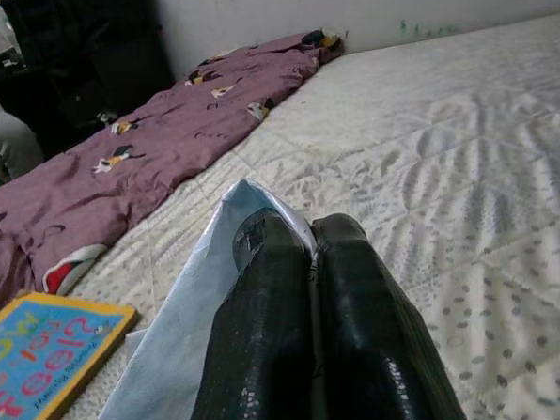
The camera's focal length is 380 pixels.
[request] Tell me how far into the scene the spot at pixel (38,317) sits, measured from the camera.
[reply] ~421 mm.
[request] How much extra depth does the spot at pixel (513,275) have over the spot at pixel (228,223)?
[reply] ~213 mm.
[request] Can you tell how far the spot at pixel (415,27) is from the camera?
[reply] ~1199 mm.
[request] Which one is farther, camera-wise: the spot at pixel (539,357) or the spot at pixel (266,170)?
[reply] The spot at pixel (266,170).
[request] How far does the spot at pixel (185,122) lie from the point of view of this shot?
[reply] ~970 mm.
[request] Measure the straight-line distance from the spot at pixel (513,275) to the spot at pixel (185,122).
[reply] ~834 mm.
[request] distance from the spot at pixel (415,27) to the spot at pixel (228,223)?
[reply] ~1316 mm.
[request] Compute the norm of the vector from the spot at pixel (38,317) to the spot at pixel (539,357).
[reply] ~473 mm.
